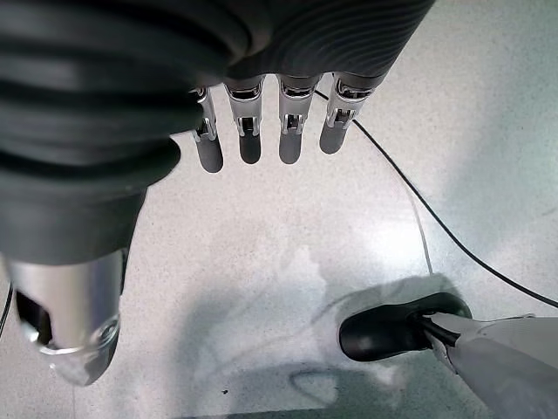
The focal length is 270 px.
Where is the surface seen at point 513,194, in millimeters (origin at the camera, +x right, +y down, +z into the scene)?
(422, -47, 476)

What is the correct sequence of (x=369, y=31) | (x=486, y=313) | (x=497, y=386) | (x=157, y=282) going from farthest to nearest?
(x=157, y=282)
(x=486, y=313)
(x=497, y=386)
(x=369, y=31)

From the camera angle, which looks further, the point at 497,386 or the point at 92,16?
the point at 497,386

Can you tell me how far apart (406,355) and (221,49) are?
1.819 feet

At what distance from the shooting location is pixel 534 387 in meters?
0.20

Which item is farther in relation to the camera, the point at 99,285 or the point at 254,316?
the point at 254,316

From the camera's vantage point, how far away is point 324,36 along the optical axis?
0.07 metres

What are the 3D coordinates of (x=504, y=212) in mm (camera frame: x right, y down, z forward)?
(406, -15, 474)

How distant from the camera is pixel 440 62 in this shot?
543 millimetres

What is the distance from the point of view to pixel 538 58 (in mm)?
499

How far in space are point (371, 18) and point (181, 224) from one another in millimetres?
583

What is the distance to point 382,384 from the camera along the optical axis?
47.3cm

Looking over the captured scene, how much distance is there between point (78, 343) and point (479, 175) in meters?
0.61

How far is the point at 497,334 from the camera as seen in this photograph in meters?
0.28

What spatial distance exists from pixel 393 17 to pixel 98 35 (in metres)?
0.06

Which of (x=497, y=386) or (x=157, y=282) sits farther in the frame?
(x=157, y=282)

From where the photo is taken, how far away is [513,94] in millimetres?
500

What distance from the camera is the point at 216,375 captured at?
0.53 meters

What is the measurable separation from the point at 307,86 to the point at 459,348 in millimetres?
337

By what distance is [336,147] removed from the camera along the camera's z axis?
0.18m

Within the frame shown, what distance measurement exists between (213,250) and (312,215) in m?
0.22

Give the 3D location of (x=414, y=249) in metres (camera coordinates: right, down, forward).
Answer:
(0.266, 0.049, 0.497)

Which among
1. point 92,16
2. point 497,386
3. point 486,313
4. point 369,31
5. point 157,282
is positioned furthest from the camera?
point 157,282
